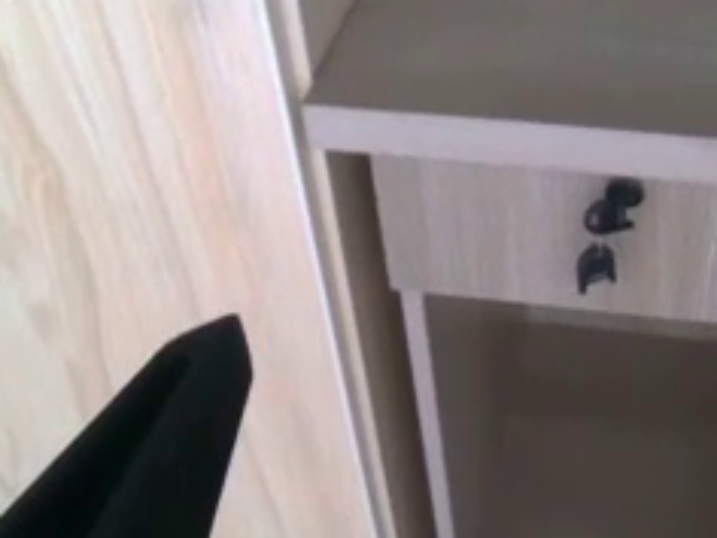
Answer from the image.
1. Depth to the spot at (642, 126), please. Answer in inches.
Around 20.6 inches
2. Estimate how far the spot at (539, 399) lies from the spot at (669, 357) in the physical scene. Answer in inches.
Around 6.4 inches
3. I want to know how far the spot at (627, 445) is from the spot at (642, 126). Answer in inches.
Around 23.0 inches
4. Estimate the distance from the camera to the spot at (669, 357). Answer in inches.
Around 43.2 inches
